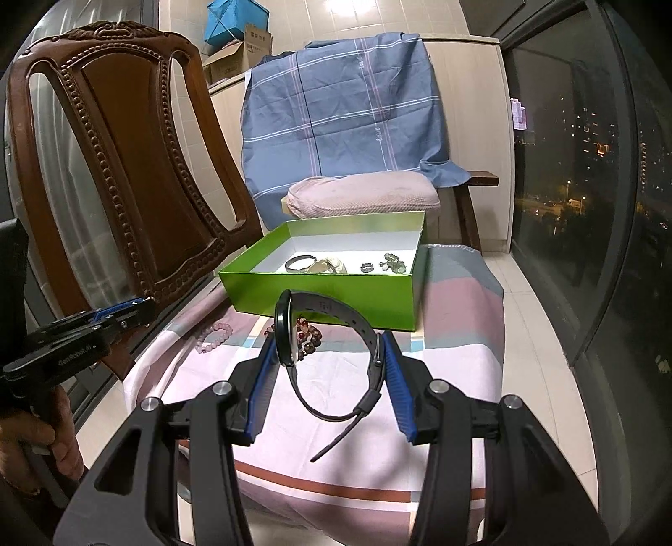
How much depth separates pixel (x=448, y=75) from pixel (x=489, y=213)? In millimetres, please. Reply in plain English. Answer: How much farther pixel (x=489, y=213) is than pixel (x=448, y=75) from the camera: 278 mm.
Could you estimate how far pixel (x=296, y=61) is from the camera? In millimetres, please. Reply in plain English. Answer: Relative to the camera, pixel (x=296, y=61) sits at a depth of 898 mm.
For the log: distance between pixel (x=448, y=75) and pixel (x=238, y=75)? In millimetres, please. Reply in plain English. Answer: Going straight from pixel (x=448, y=75) to pixel (x=238, y=75) covers 1048 mm.
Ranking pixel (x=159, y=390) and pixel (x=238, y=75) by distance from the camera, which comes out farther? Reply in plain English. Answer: Of pixel (x=159, y=390) and pixel (x=238, y=75), the one with the larger depth is pixel (x=238, y=75).
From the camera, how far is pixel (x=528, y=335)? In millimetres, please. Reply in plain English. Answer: Pixel (x=528, y=335) lies at roughly 691 mm from the camera.
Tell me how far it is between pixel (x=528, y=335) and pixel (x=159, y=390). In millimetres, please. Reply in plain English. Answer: In the real scene, pixel (x=528, y=335) and pixel (x=159, y=390) are separated by 1005 mm, point to point.
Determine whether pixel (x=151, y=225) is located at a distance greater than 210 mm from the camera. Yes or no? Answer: yes
